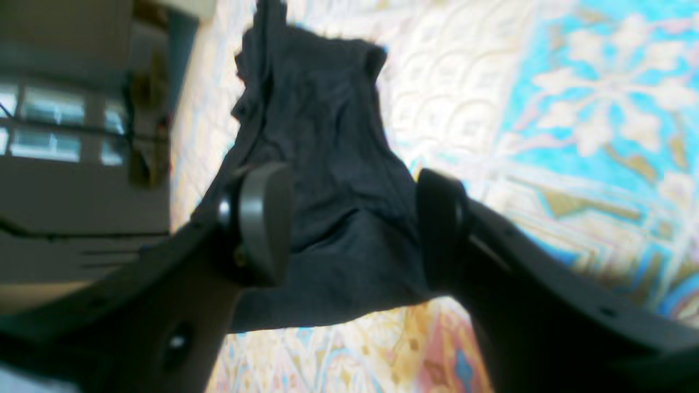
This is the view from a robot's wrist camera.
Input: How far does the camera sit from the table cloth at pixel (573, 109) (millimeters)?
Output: 141 millimeters.
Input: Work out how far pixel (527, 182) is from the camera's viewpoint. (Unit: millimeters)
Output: 154 millimeters.
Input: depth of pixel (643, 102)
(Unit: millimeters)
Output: 123 millimeters.
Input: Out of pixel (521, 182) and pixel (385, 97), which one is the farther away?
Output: Pixel (385, 97).
